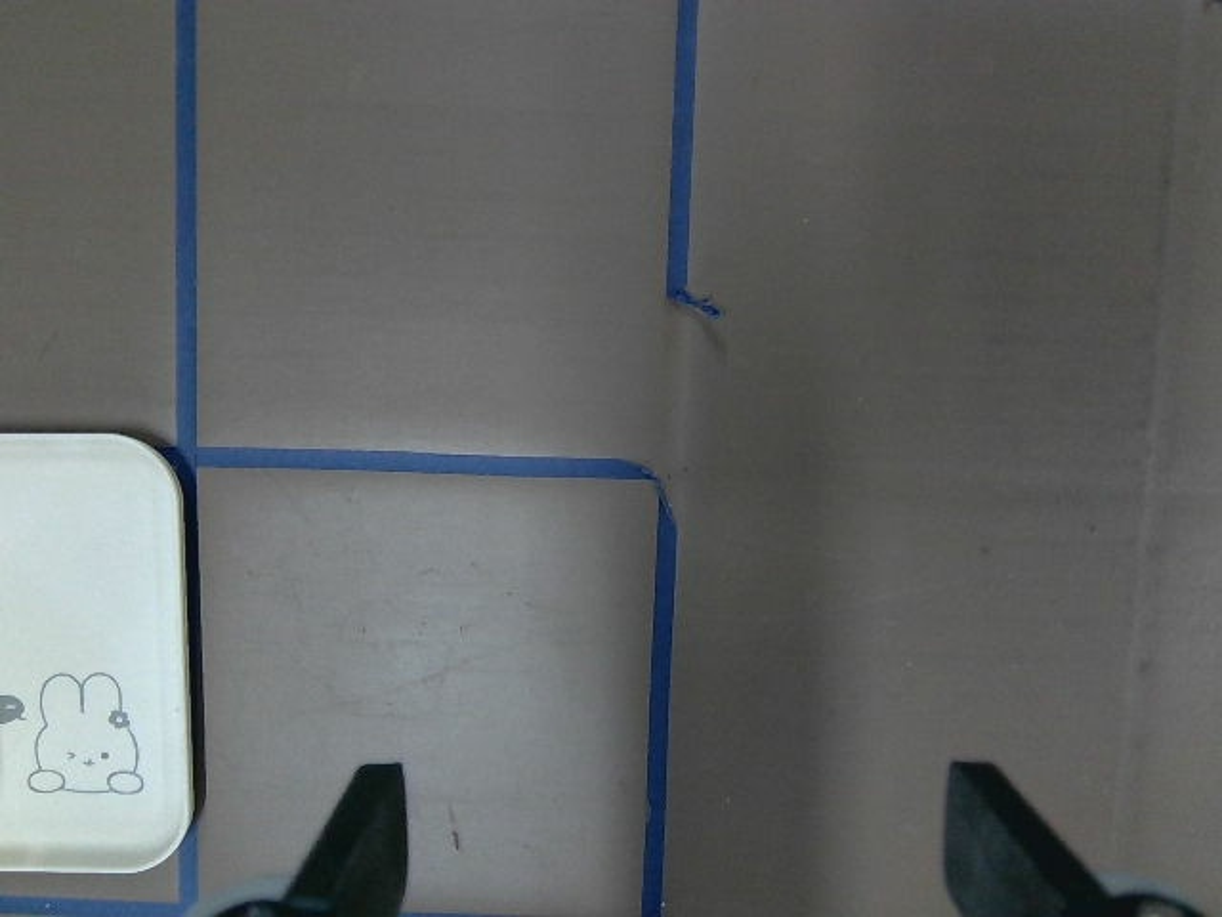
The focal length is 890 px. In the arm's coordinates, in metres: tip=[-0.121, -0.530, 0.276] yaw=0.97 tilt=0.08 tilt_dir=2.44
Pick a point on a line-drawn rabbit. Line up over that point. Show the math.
Line-drawn rabbit: pixel (86, 753)
Spot straight below the gripper: (641, 559)
Offset right in the image ≈ -0.285 m
Offset up in the image ≈ -0.094 m
Image right, in the arm's axes = (cos(yaw), sin(yaw)) = (cos(0.97), sin(0.97)) = (0.565, 0.825)
Image up, in the arm's axes = (-sin(yaw), cos(yaw)) = (-0.825, 0.565)
Move = offset right × image right + offset up × image up = -0.285 × (0.565, 0.825) + (-0.094) × (-0.825, 0.565) = (-0.083, -0.288) m
Goal = tip + move = (-0.121, -0.530) + (-0.083, -0.288) = (-0.204, -0.818) m
Length of the move = √((-0.083)² + (-0.288)²) = 0.300 m
Lined up before the move (within 0.02 m)? 0.300 ≥ 0.02, so no
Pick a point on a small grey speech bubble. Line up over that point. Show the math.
Small grey speech bubble: pixel (10, 707)
Spot straight below the gripper: (641, 559)
Offset right in the image ≈ -0.322 m
Offset up in the image ≈ -0.068 m
Image right, in the arm's axes = (cos(yaw), sin(yaw)) = (cos(0.97), sin(0.97)) = (0.565, 0.825)
Image up, in the arm's axes = (-sin(yaw), cos(yaw)) = (-0.825, 0.565)
Move = offset right × image right + offset up × image up = -0.322 × (0.565, 0.825) + (-0.068) × (-0.825, 0.565) = (-0.126, -0.304) m
Goal = tip + move = (-0.121, -0.530) + (-0.126, -0.304) = (-0.247, -0.834) m
Length of the move = √((-0.126)² + (-0.304)²) = 0.329 m
Lined up before the move (within 0.02 m)? 0.329 ≥ 0.02, so no
